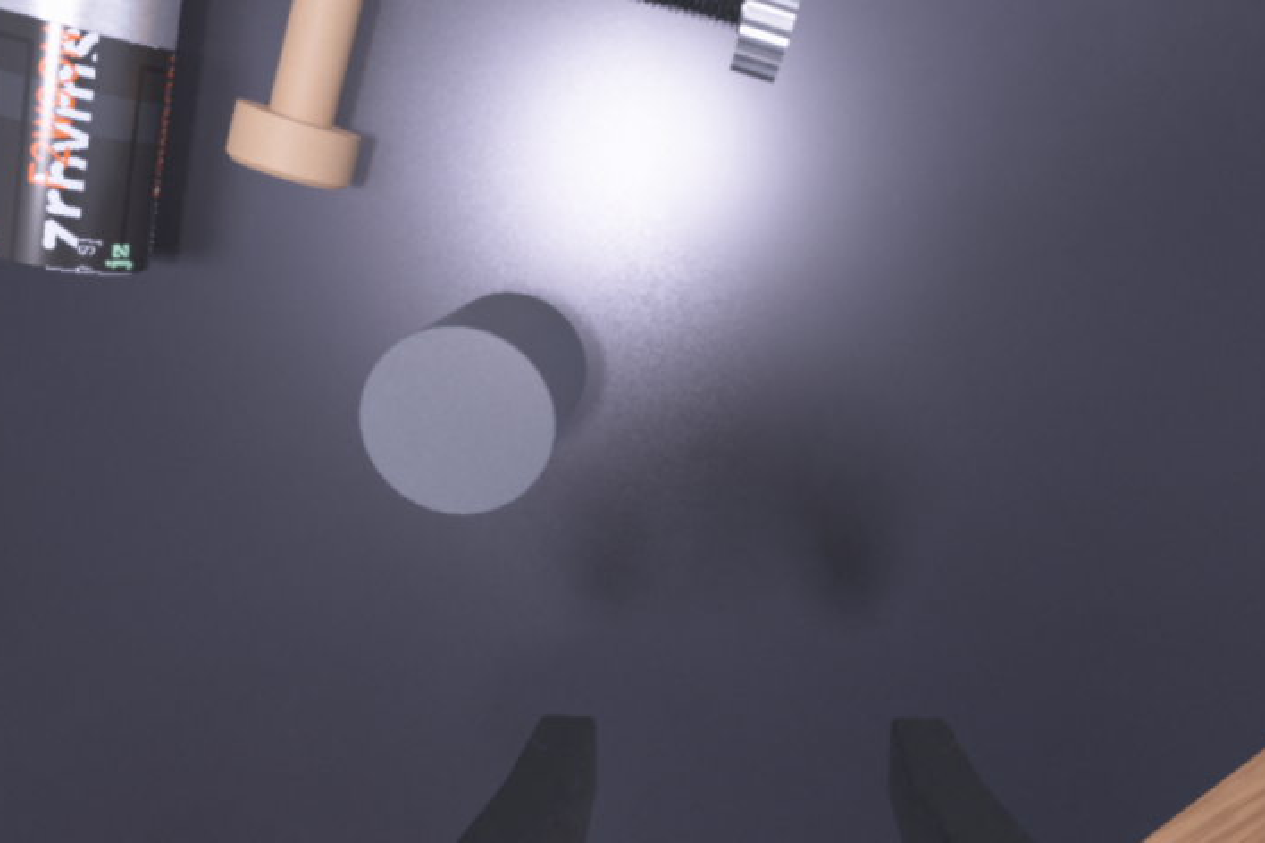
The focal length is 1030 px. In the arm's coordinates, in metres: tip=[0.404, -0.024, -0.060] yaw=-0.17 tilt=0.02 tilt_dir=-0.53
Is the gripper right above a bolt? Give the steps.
Bolt: at (745, 9)
Where the gripper would land: (735, 652)
Error right in the picture ≈ -0.001 m
Error up in the picture ≈ 0.116 m
Picture right, in the arm's axes = (cos(yaw), sin(yaw)) = (cos(-0.17), sin(-0.17)) = (0.986, -0.169)
Picture up, in the arm's axes = (-sin(yaw), cos(yaw)) = (0.169, 0.986)
Move = error right * picture right + error up * picture up = -0.001 * (0.986, -0.169) + 0.116 * (0.169, 0.986) = (0.019, 0.115) m
Target = tip + move = (0.404, -0.024) + (0.019, 0.115) = (0.423, 0.091) m
Distance to move = sqrt(0.019^2 + 0.115^2) = 0.117 m
Lined up (within 0.02 m)? 0.117 >= 0.02, so no
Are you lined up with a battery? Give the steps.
Battery: at (72, 122)
Where the gripper would land: (735, 652)
Error right in the picture ≈ -0.100 m
Error up in the picture ≈ 0.097 m
Picture right, in the arm's axes = (cos(yaw), sin(yaw)) = (cos(-0.17), sin(-0.17)) = (0.986, -0.169)
Picture up, in the arm's axes = (-sin(yaw), cos(yaw)) = (0.169, 0.986)
Move = error right * picture right + error up * picture up = -0.100 * (0.986, -0.169) + 0.097 * (0.169, 0.986) = (-0.082, 0.113) m
Target = tip + move = (0.404, -0.024) + (-0.082, 0.113) = (0.322, 0.089) m
Distance to move = sqrt((-0.082)^2 + 0.113^2) = 0.140 m
Lined up (within 0.02 m)? 0.140 >= 0.02, so no
